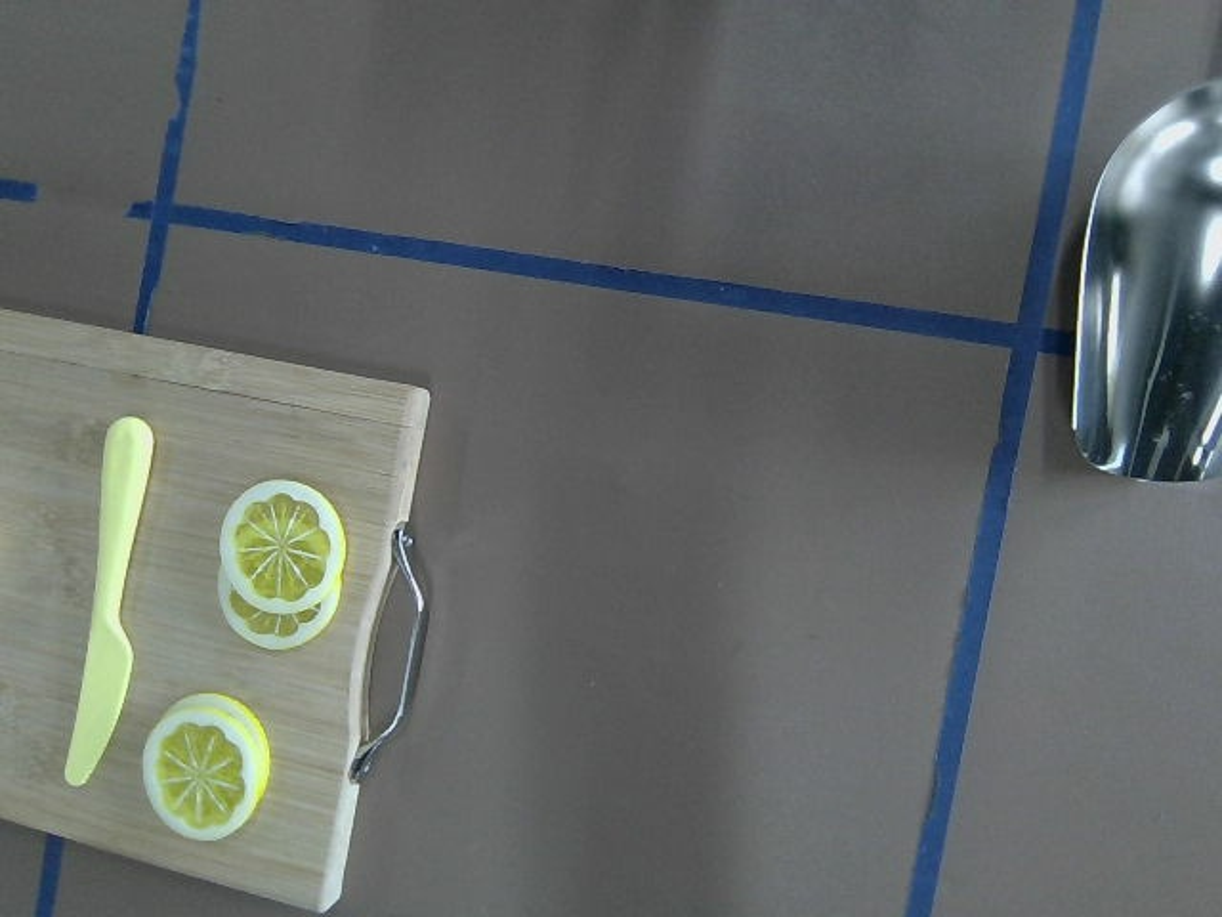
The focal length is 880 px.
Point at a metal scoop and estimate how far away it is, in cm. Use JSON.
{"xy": [1148, 386], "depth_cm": 33.5}
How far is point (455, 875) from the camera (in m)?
0.40
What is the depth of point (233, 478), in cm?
40.2
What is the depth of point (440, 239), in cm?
40.6
